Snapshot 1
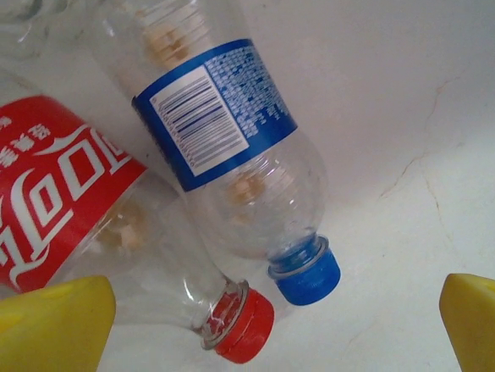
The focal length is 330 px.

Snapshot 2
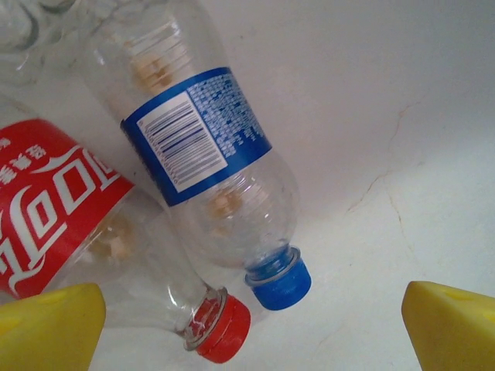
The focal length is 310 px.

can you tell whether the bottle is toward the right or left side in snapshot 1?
Left
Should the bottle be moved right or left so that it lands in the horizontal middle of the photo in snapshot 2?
Right
